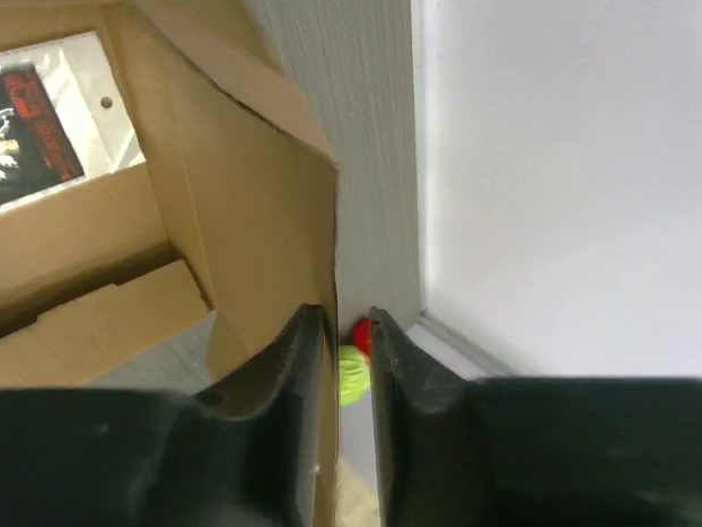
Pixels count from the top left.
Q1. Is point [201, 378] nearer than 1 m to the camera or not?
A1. yes

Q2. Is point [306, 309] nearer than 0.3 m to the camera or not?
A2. yes

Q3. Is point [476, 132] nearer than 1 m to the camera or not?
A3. yes

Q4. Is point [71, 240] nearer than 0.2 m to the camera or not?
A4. no

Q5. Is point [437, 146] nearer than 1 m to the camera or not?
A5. yes

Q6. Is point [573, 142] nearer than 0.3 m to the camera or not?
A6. no

